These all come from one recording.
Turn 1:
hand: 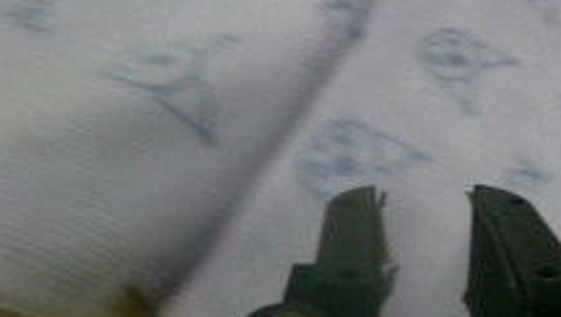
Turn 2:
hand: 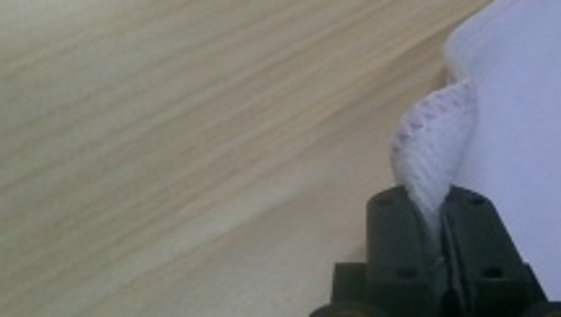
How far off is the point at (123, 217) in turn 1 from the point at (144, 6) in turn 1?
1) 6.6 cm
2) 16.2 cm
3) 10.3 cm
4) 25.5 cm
1) 6.6 cm
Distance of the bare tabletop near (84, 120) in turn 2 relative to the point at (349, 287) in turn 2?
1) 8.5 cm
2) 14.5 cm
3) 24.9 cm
1) 8.5 cm
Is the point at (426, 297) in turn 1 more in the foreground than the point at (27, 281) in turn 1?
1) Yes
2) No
2) No
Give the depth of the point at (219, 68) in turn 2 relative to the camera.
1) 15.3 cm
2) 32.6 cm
1) 15.3 cm
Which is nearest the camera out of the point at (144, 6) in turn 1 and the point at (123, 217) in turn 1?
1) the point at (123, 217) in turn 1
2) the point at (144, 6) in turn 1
1) the point at (123, 217) in turn 1
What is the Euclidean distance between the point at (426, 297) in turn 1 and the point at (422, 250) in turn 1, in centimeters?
1.4 cm
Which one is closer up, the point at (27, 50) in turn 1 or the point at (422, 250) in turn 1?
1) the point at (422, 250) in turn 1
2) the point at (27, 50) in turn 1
2) the point at (27, 50) in turn 1
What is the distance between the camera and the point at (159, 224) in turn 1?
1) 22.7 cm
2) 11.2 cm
2) 11.2 cm
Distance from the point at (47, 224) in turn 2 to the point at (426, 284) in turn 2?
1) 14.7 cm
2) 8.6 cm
2) 8.6 cm
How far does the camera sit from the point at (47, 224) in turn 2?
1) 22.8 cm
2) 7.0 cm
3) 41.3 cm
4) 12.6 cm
4) 12.6 cm
